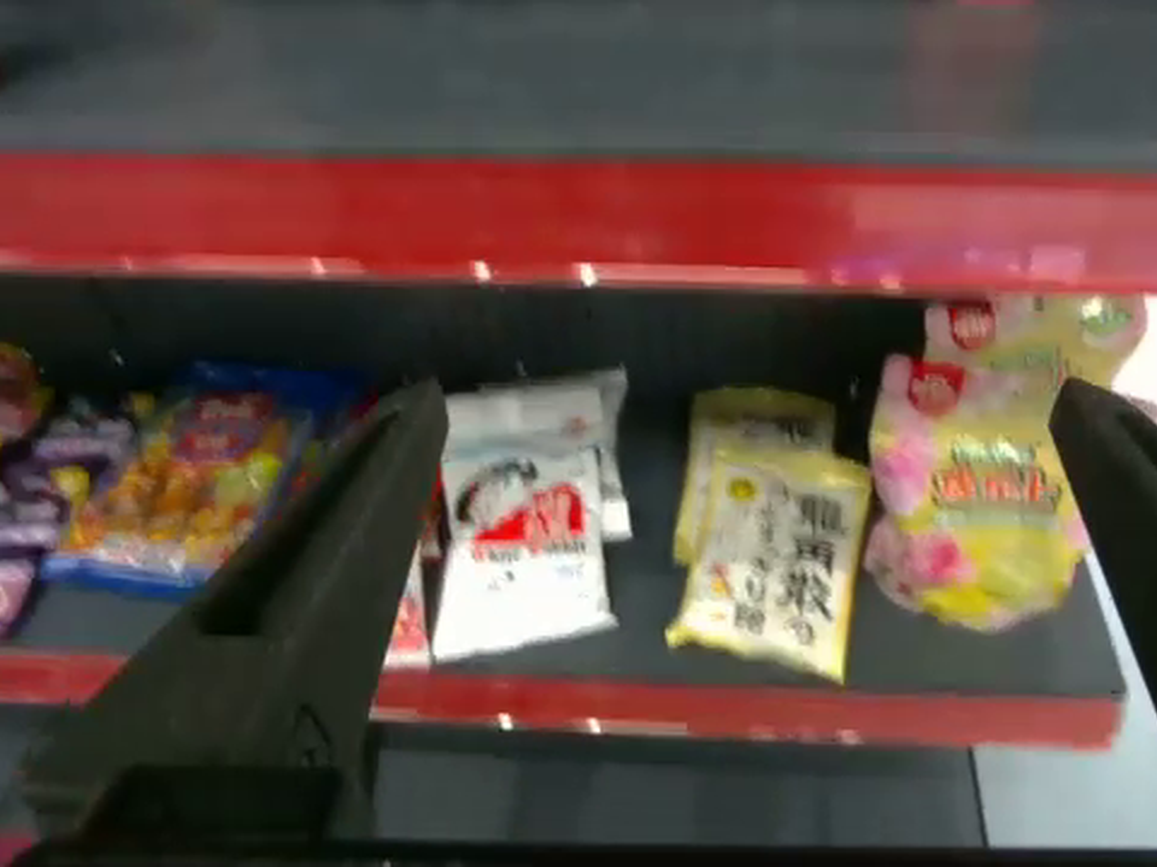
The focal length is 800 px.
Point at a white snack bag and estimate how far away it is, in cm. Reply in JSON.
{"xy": [524, 579], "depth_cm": 61.9}
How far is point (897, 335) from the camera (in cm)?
72.0
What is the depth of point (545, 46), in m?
0.337
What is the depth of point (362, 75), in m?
0.316
